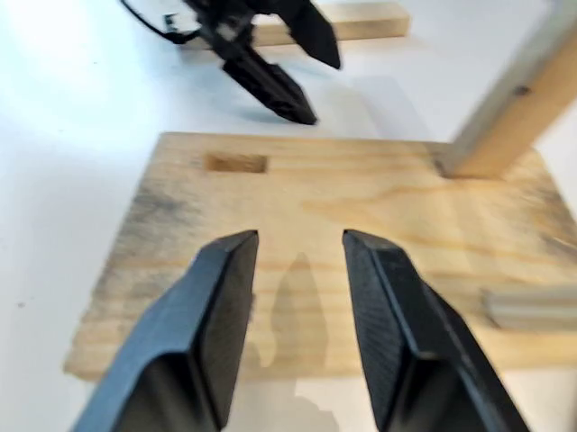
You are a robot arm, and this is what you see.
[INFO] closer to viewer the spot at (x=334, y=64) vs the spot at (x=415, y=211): The spot at (x=415, y=211)
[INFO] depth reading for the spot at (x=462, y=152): 16.0 centimeters
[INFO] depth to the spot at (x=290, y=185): 16.4 centimeters
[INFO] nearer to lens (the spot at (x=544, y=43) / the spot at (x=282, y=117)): The spot at (x=544, y=43)
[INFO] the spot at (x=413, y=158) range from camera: 17.6 centimeters
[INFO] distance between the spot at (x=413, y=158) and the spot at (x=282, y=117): 10.1 centimeters
